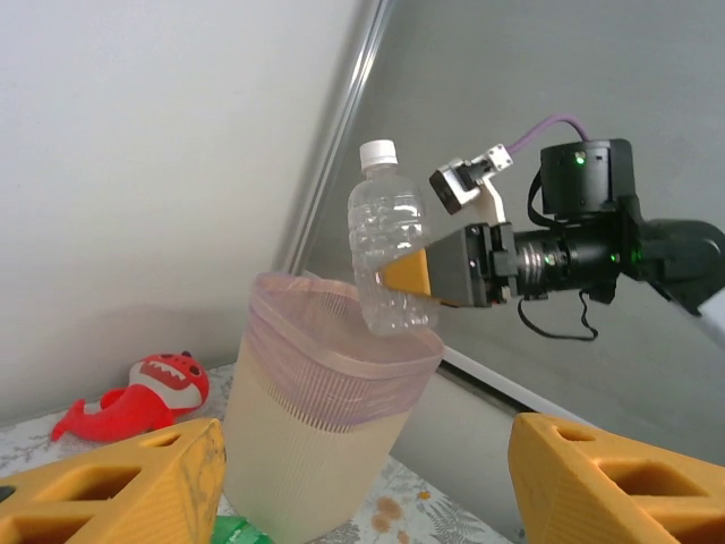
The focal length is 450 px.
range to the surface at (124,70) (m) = 0.604
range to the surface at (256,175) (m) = 0.885
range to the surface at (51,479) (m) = 0.067
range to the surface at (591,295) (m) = 0.401
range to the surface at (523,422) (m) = 0.085
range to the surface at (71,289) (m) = 0.672
